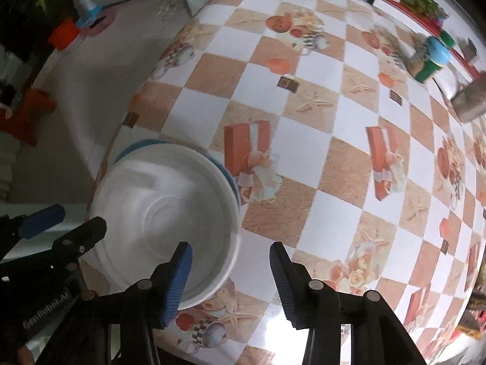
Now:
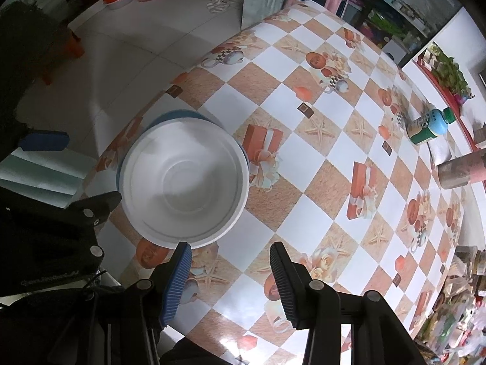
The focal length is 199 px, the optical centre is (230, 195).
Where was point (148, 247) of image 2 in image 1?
hidden
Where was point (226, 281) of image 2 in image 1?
[254, 316]
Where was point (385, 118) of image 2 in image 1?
[381, 63]
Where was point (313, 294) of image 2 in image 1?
on the gripper
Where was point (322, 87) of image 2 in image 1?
[297, 51]
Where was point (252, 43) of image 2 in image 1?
[199, 31]
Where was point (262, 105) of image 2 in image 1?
[234, 97]
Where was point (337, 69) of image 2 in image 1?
[307, 26]
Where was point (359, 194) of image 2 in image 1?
[383, 166]
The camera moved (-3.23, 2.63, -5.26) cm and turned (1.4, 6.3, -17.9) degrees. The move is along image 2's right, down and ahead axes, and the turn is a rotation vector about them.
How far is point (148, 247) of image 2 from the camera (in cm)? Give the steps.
Match in image 1: hidden, so can't triangulate
Estimated depth ≈ 23.9 cm
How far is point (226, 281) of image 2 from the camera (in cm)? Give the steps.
Match in image 1: (254, 316)
Lens distortion: too large to triangulate
Estimated depth ≈ 24.0 cm
